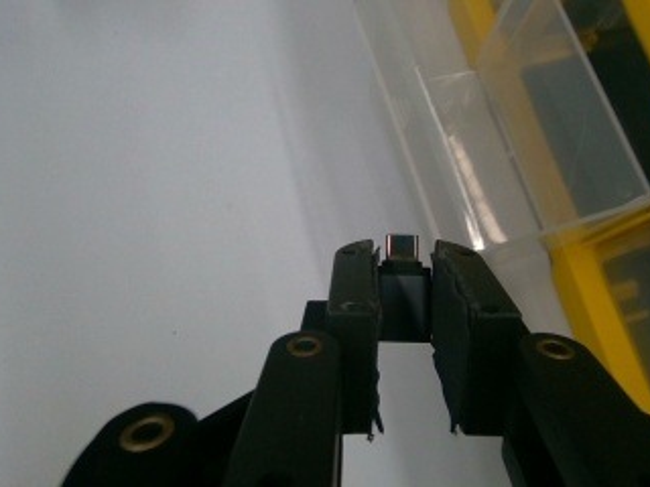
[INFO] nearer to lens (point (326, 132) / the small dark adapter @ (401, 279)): small dark adapter @ (401, 279)
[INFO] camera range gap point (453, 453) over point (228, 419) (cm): 15.1
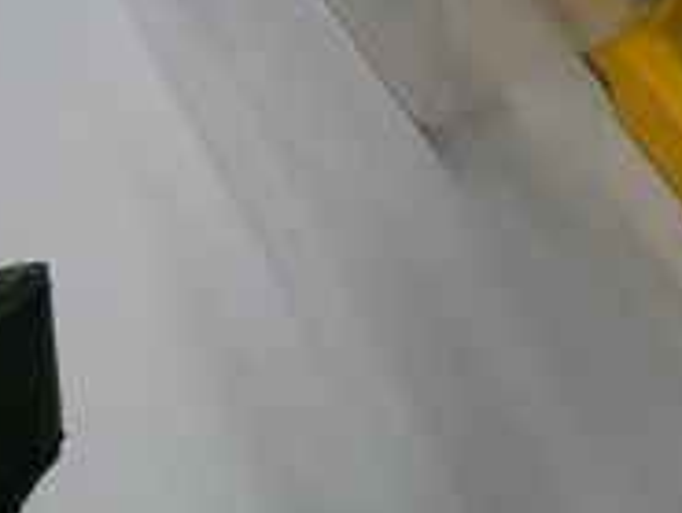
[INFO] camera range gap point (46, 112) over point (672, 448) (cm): 3.4
